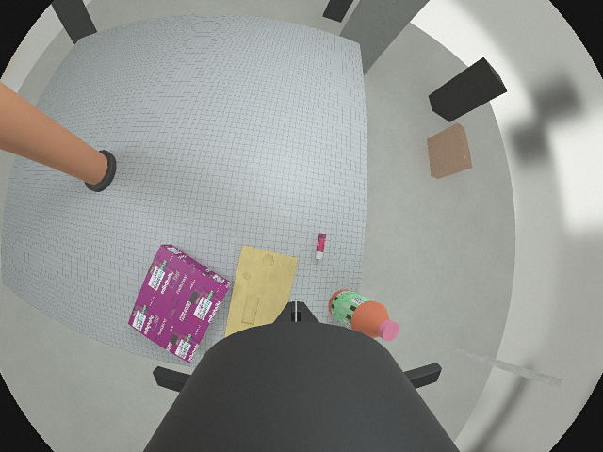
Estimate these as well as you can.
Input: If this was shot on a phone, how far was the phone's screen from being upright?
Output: 74 degrees
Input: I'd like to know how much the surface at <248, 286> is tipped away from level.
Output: 0 degrees
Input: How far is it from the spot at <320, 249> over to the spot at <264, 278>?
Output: 12 cm
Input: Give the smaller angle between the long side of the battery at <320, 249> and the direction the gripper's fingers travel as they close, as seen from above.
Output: 78 degrees
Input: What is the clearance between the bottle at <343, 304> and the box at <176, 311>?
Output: 20 cm
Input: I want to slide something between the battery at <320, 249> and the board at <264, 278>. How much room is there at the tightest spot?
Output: 3 cm
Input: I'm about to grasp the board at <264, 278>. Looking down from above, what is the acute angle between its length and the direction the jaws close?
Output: 76 degrees
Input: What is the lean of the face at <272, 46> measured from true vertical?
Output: 90 degrees
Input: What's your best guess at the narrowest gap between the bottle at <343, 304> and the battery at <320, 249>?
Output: 8 cm
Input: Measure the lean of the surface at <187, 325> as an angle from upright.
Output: 90 degrees
